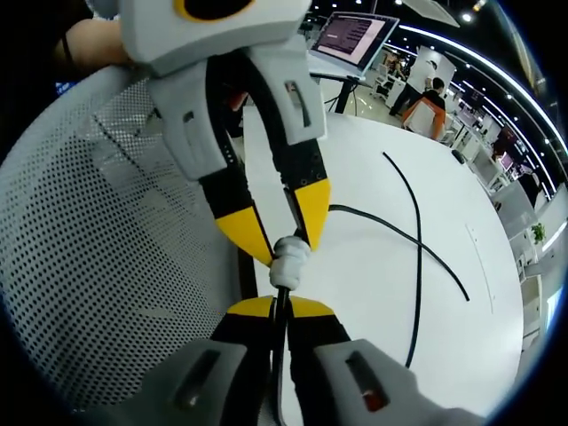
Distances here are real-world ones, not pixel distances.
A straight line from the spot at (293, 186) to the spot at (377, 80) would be five thousand two hundred seventeen millimetres long.
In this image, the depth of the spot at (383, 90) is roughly three thousand three hundred forty millimetres.
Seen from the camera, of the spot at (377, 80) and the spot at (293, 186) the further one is the spot at (377, 80).
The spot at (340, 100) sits six hundred eleven millimetres from the camera.
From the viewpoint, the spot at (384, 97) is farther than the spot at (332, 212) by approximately three thousand one hundred thirty-eight millimetres.
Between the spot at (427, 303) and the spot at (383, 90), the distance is four thousand nine hundred seventy-five millimetres.
